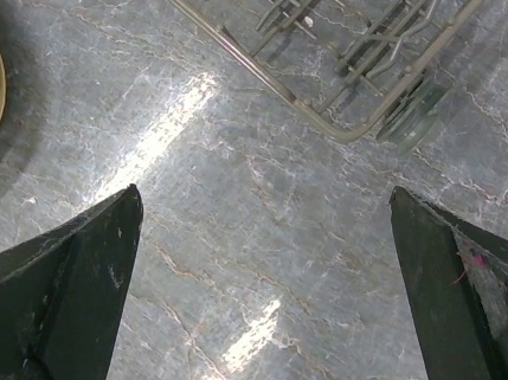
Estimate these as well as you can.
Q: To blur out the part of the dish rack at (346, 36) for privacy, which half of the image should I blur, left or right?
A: Right
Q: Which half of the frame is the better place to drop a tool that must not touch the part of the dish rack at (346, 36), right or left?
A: Left
